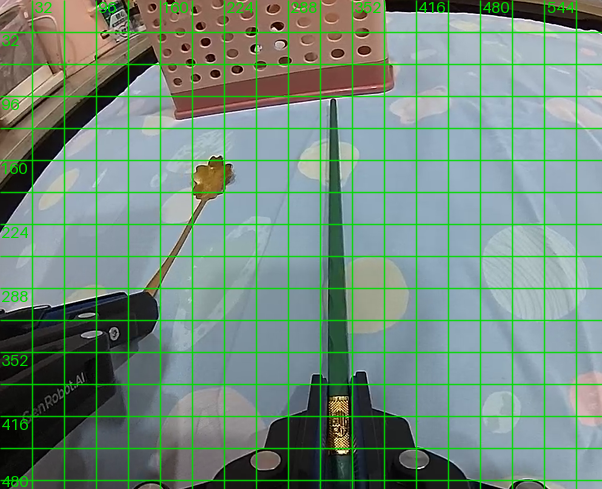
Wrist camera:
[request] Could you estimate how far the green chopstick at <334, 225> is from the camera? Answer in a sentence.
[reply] The distance from the camera to the green chopstick at <334, 225> is 16.7 cm.
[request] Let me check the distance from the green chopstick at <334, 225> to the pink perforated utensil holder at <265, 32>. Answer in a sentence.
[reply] A string stretched from the green chopstick at <334, 225> to the pink perforated utensil holder at <265, 32> would measure 16.7 cm.
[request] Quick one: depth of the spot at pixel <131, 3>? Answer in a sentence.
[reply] The camera sees the spot at pixel <131, 3> at a depth of 79.4 cm.
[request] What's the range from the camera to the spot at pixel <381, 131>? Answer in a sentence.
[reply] From the viewpoint of this photo, the spot at pixel <381, 131> is 21.6 cm away.
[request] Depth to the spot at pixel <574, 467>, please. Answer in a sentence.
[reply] From where the picture was taken, the spot at pixel <574, 467> is about 7.9 cm away.
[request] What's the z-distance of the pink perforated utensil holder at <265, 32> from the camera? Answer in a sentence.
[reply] The pink perforated utensil holder at <265, 32> appears at a camera distance of 23.8 cm.
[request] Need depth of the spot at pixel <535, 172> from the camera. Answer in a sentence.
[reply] The spot at pixel <535, 172> has a depth from the camera of 16.5 cm.
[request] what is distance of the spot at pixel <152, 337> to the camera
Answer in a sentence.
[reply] The z-distance from the camera to the spot at pixel <152, 337> is 15.7 cm.
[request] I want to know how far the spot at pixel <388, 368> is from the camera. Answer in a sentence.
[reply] Relative to the camera, the spot at pixel <388, 368> sits at a depth of 12.1 cm.
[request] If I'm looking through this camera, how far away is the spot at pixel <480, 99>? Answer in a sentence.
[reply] The spot at pixel <480, 99> has a depth from the camera of 22.2 cm.
